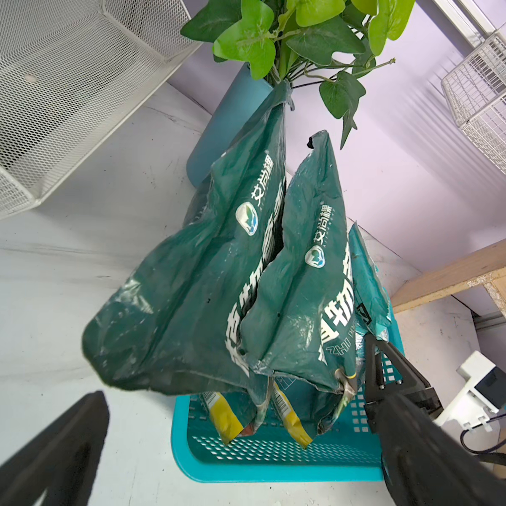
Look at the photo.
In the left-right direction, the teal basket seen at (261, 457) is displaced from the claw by 0.5in right.
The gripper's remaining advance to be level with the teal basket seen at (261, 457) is 4.0in.
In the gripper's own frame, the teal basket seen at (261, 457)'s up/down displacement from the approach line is 8.3in down.
